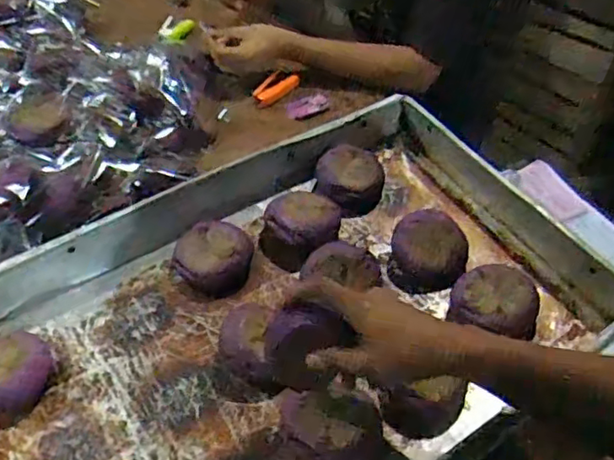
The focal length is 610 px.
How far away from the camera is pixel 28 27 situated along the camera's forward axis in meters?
1.10

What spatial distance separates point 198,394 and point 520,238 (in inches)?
15.52

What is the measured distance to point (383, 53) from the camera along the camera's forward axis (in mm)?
1072

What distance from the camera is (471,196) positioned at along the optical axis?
0.74 m

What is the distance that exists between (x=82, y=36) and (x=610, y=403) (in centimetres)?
101.6

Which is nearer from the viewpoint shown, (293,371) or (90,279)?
(293,371)

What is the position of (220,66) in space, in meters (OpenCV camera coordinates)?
(-0.152, -0.288, 1.089)

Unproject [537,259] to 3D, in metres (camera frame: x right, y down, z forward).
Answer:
(0.259, 0.034, 0.671)

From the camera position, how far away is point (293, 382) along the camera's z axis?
530 millimetres

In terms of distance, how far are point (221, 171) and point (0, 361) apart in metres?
0.30

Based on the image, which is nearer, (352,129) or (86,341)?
(86,341)

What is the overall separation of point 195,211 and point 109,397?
23.2cm

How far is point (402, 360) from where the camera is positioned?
1.518 ft

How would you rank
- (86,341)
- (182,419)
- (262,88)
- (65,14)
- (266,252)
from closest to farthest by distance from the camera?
(182,419), (86,341), (266,252), (262,88), (65,14)

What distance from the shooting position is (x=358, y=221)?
2.390 feet

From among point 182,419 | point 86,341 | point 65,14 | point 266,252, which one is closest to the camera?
point 182,419

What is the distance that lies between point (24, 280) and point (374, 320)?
0.40 m

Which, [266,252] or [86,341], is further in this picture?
[266,252]

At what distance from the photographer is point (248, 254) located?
0.67 m

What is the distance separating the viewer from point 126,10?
1.29 metres

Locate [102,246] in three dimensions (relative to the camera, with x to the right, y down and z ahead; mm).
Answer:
(-225, 18, 691)

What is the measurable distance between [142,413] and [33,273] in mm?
199

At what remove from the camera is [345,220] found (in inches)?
28.67
